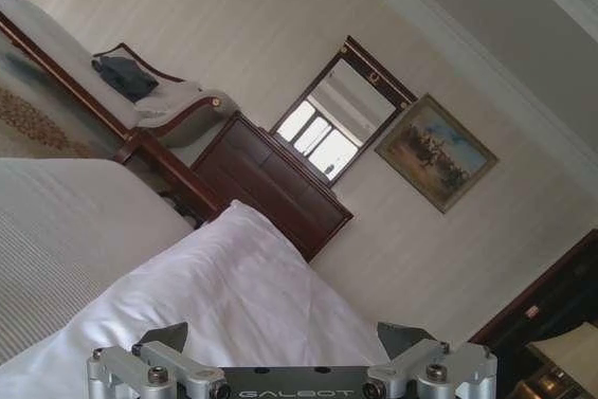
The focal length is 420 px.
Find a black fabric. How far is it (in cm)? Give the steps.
Location: (119, 71)
Edge pixels: (104, 56), (146, 96)
Size in pixels = √((146 - 104)² + (96 - 56)²) = 58 px
True size ≈ 40.7 cm
Distance = focal length · true size / size in pixels = 420 · 40.7 / 58 = 294.7 cm
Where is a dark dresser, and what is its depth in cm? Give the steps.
Location: (246, 166)
Edge pixels: (214, 140), (329, 238)
Size in pixels = √((329 - 214)² + (238 - 140)²) = 151 px
True size ≈ 112.4 cm
Distance = focal length · true size / size in pixels = 420 · 112.4 / 151 = 312.6 cm
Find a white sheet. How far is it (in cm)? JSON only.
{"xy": [253, 303], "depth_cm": 87.7}
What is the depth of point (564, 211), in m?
3.393
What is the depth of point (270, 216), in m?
3.143
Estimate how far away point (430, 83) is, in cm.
333.1
